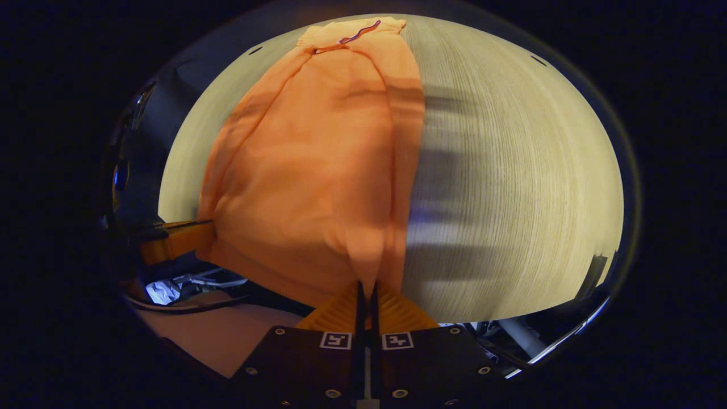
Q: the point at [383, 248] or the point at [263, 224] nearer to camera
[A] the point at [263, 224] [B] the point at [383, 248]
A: B
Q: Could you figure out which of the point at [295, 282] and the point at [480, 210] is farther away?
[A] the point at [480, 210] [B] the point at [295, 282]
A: B
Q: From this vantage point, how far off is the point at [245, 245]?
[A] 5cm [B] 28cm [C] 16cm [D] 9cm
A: C
